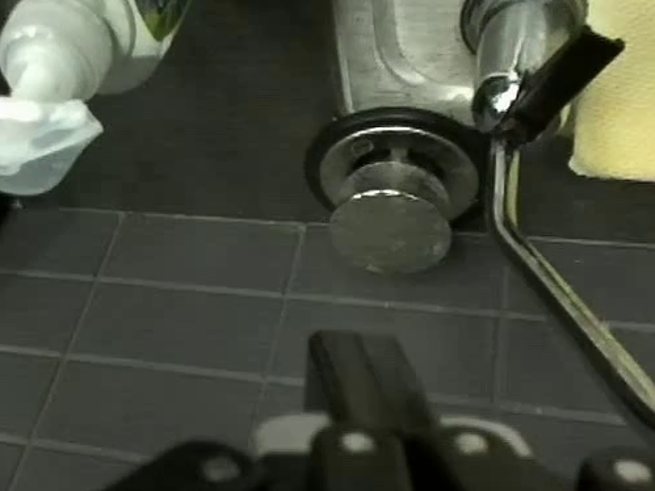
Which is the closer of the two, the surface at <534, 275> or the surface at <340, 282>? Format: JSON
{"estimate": "surface at <534, 275>"}
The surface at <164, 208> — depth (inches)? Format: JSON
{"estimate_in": 19.6}
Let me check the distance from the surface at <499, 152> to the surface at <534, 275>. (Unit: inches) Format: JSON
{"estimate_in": 3.1}
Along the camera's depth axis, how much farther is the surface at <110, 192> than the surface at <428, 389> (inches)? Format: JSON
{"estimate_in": 2.9}
